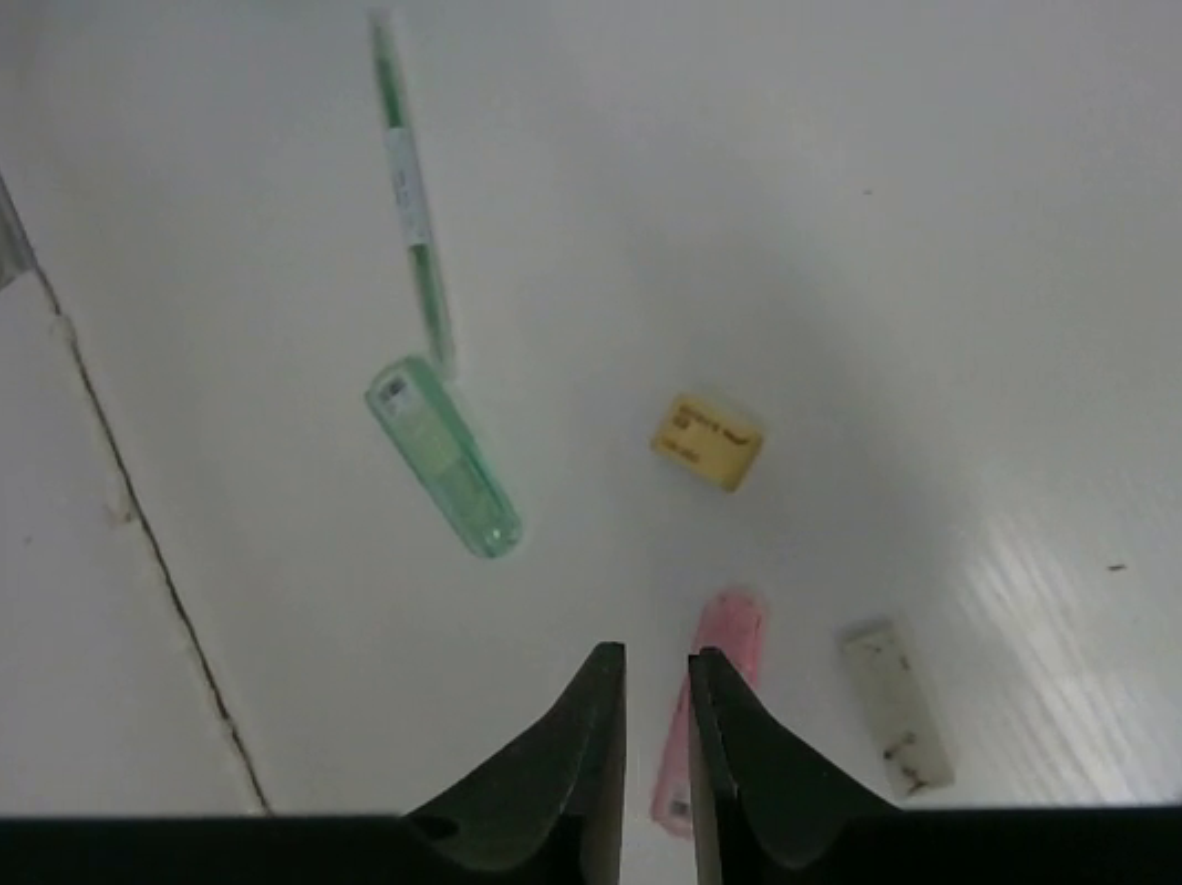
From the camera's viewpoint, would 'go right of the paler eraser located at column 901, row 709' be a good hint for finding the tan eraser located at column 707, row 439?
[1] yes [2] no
[2]
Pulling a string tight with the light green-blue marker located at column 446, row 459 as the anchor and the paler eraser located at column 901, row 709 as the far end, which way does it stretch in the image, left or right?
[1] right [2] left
[1]
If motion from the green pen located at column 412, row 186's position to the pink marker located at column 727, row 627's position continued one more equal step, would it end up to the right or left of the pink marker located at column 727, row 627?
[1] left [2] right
[2]
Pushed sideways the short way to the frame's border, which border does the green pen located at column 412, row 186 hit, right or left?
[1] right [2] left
[2]
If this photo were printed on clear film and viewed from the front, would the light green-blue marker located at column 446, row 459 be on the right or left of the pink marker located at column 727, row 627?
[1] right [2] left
[2]
